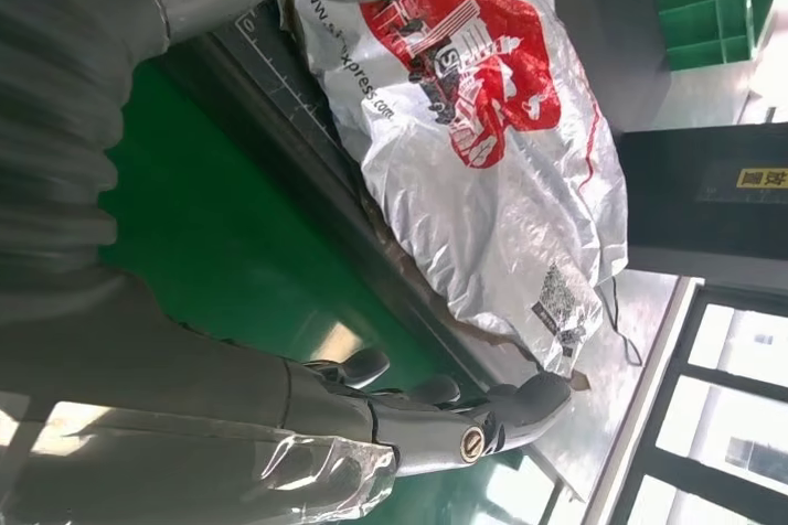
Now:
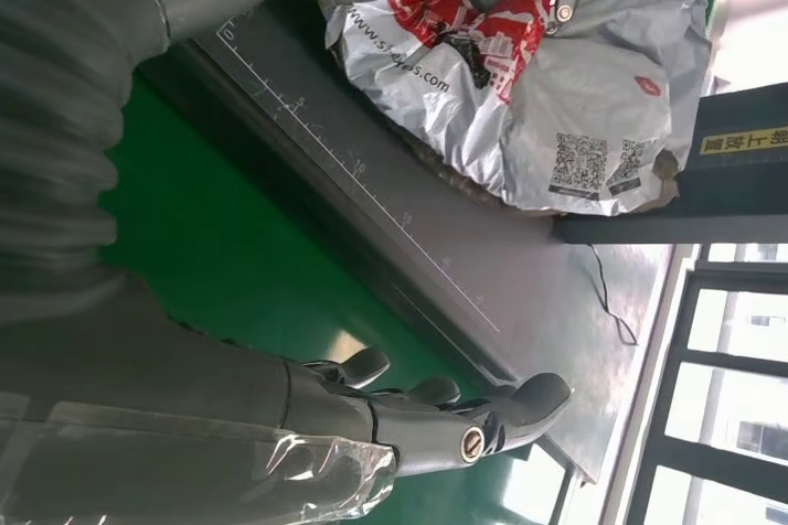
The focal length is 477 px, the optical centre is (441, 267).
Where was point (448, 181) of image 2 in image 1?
hidden
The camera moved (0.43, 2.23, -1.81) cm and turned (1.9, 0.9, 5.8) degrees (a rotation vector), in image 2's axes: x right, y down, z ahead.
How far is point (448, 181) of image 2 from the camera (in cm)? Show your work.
In image 1: hidden, so can't triangulate
Depth ≈ 35.7 cm
